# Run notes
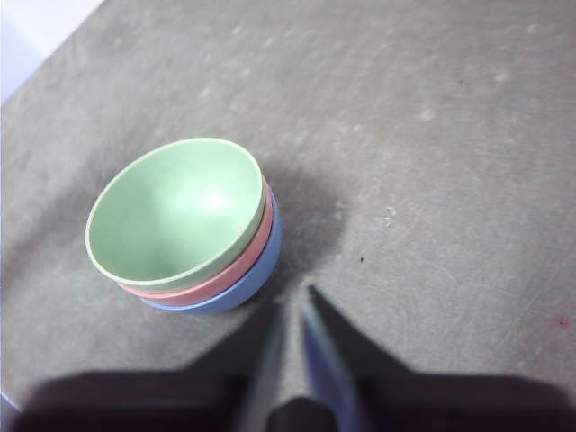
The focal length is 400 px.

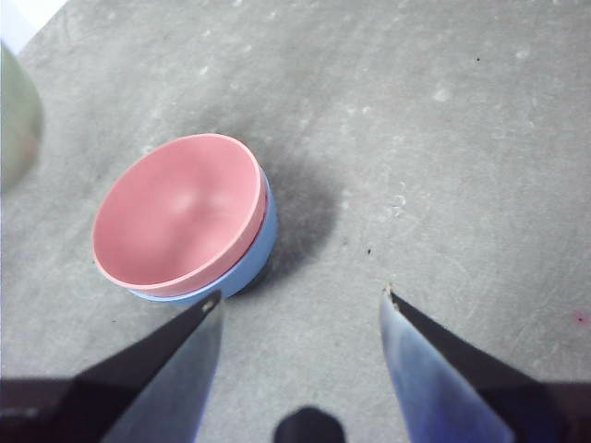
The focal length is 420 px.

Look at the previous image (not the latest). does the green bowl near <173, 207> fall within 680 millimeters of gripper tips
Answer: Yes.
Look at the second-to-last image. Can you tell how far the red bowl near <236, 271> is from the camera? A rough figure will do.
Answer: 310 millimeters, roughly.
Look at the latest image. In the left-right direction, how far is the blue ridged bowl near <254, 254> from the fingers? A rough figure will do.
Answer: Probably 36 millimeters left.
